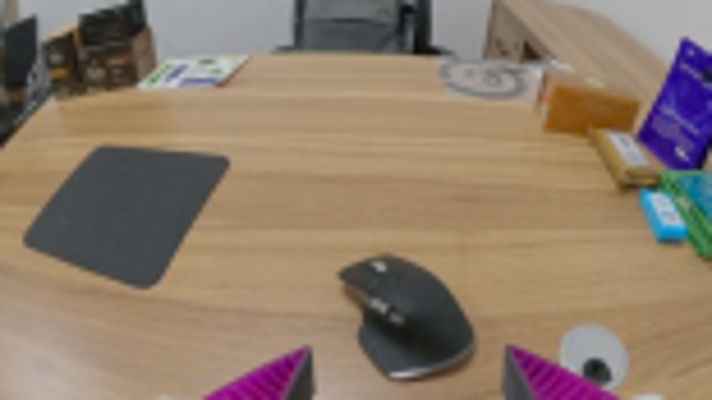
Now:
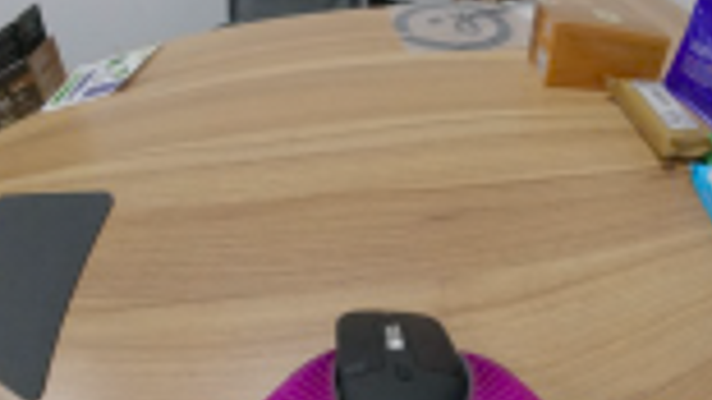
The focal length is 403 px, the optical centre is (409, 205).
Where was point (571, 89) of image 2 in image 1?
[562, 133]
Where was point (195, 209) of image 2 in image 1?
[300, 175]
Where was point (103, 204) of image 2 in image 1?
[220, 164]
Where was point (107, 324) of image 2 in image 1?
[231, 236]
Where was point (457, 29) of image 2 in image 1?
[485, 82]
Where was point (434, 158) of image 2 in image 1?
[461, 166]
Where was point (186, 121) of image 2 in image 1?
[284, 119]
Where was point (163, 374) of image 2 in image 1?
[277, 266]
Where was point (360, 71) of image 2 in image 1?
[414, 104]
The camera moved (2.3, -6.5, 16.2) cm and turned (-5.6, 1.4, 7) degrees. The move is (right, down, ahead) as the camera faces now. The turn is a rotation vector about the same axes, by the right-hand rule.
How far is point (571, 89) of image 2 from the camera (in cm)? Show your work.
Same point in image 1: (562, 133)
Lens distortion: too large to triangulate
Depth by eye ≈ 40.0 cm
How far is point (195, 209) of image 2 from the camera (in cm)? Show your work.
Same point in image 1: (300, 175)
Lens distortion: too large to triangulate
Depth by eye ≈ 27.9 cm
